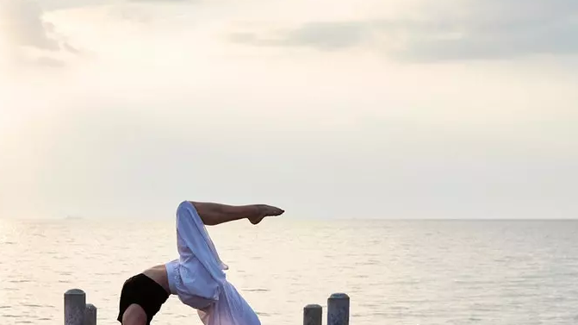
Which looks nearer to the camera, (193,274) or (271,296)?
(193,274)

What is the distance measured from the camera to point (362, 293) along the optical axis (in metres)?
62.8

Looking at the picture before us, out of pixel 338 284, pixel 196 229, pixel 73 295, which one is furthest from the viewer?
pixel 338 284

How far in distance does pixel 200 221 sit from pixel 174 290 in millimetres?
749

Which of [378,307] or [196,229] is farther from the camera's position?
[378,307]

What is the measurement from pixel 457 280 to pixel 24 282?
30491 millimetres

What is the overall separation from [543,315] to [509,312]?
7.17ft

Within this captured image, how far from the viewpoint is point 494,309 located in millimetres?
54665

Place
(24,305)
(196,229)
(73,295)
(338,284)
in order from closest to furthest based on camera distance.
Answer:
(196,229), (73,295), (24,305), (338,284)

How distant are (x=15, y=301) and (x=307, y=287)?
19.3 m

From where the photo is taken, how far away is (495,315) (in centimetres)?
5212

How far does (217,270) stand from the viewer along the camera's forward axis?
33.9ft

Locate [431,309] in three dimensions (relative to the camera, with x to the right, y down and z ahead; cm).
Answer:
(713, 734, 5402)

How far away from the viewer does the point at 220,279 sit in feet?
33.9

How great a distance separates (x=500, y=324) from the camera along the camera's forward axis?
47844 mm

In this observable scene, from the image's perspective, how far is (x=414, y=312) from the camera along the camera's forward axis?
51.7m

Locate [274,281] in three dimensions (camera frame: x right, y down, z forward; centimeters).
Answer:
(-101, 804, 7199)

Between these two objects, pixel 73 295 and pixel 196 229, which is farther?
pixel 73 295

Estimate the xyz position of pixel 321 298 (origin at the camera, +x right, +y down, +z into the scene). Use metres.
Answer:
(1.77, 7.48, 58.76)

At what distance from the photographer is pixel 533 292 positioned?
66.0 meters

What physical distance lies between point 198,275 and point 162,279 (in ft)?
1.20

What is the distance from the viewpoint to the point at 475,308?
181 ft

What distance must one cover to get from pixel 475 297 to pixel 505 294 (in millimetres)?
3919
